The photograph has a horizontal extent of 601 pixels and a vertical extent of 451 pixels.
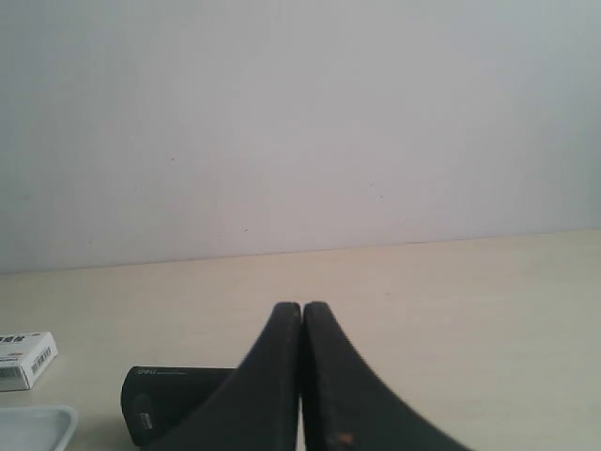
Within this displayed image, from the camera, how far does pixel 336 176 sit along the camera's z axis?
0.675m

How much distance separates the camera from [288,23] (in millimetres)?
599

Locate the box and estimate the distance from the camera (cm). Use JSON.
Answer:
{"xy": [25, 358], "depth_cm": 47.6}

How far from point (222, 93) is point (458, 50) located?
31.9 centimetres

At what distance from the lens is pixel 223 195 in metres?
0.687

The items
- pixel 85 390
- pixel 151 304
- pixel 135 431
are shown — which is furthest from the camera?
pixel 151 304

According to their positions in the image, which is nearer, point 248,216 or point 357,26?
point 357,26

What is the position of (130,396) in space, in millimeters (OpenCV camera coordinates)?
(-125, 141, 348)

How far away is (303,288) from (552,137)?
407 mm

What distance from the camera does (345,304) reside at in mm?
557

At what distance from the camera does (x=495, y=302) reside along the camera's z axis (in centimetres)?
53.9

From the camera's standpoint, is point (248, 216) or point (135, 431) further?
point (248, 216)

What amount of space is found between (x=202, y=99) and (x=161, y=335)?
0.313 meters

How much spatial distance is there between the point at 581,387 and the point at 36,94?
0.714 m

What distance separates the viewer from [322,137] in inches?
25.77

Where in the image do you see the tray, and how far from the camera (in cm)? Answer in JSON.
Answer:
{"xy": [38, 425], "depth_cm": 41.1}

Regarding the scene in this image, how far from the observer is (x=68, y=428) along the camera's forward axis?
0.402 metres

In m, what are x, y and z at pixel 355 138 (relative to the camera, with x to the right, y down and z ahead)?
(0.079, -0.096, 0.655)

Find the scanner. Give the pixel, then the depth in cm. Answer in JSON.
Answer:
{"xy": [165, 394], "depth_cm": 34.2}

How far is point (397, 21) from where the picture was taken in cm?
59.8
